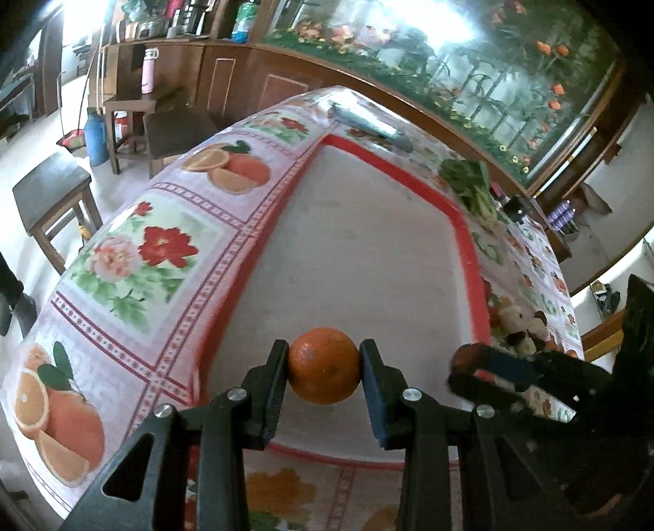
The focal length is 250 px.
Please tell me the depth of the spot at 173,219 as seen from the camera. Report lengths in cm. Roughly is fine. 15
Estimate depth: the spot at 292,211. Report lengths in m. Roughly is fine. 0.21
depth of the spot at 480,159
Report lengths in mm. 1041
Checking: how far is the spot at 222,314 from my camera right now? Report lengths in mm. 124
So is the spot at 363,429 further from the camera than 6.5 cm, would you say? Yes.
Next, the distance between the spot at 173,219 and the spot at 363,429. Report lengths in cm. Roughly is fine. 19
